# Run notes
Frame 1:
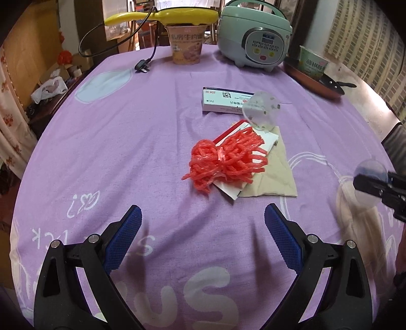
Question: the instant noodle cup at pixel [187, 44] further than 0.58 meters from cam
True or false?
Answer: False

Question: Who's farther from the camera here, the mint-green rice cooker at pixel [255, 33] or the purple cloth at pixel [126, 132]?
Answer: The mint-green rice cooker

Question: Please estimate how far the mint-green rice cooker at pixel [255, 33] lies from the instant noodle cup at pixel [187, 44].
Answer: 0.170 meters

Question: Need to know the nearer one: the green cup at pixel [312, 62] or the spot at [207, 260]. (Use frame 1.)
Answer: The spot at [207, 260]

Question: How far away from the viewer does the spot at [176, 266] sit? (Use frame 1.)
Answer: 0.115 meters

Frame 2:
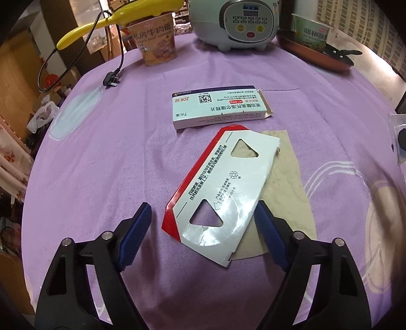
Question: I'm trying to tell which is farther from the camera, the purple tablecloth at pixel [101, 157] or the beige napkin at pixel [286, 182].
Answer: The purple tablecloth

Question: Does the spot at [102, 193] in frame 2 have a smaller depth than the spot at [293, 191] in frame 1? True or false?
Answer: True

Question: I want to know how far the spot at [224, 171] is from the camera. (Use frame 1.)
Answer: 0.136 meters

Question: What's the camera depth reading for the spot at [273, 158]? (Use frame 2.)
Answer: 0.131 meters

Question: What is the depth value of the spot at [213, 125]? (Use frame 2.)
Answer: 0.167 meters

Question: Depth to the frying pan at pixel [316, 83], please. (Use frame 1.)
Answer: 0.315 meters

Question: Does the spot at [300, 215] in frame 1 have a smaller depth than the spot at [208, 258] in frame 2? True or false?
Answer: False

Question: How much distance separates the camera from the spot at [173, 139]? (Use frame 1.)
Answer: 0.198 meters

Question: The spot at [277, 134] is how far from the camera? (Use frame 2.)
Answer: 0.151 meters

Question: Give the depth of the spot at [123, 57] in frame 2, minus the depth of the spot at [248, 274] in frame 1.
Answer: 0.168 meters

